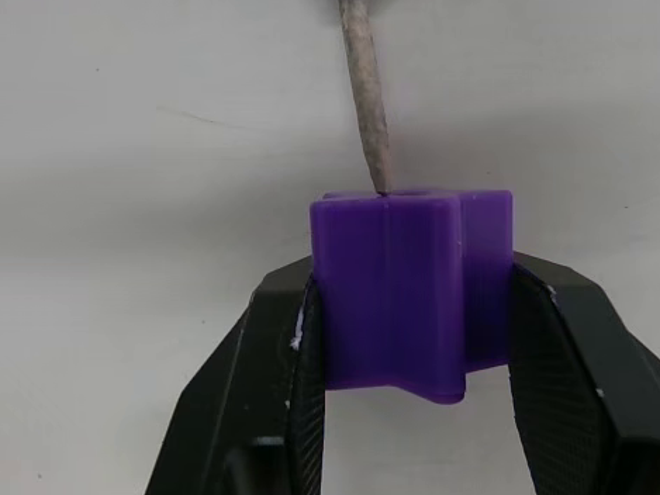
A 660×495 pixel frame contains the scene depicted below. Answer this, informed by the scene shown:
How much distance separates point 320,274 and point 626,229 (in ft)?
0.219

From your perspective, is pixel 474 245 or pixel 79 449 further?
pixel 79 449

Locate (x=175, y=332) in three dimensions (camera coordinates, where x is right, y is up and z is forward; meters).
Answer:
(-0.030, -0.016, 0.108)

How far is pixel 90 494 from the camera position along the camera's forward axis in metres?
0.109

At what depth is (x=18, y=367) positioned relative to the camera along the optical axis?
0.108 m

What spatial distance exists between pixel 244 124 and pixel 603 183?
72 millimetres

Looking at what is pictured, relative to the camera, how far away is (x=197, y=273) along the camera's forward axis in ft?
0.353

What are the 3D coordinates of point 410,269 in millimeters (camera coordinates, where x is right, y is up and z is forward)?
(12, -3, 80)

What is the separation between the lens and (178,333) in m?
0.108

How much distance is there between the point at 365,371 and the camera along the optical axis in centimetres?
8.4

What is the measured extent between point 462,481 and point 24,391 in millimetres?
83

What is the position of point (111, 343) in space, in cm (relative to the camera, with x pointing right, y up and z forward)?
(-4.2, -1.8, 10.8)

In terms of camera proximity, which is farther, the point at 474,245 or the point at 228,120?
the point at 228,120

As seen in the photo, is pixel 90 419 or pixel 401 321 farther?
pixel 90 419

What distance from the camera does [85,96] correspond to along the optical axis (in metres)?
0.107

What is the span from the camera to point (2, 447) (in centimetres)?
10.9

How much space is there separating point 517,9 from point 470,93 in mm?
20

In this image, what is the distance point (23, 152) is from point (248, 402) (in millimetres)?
76

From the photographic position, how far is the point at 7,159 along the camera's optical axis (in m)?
0.107

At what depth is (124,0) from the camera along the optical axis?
0.106 metres
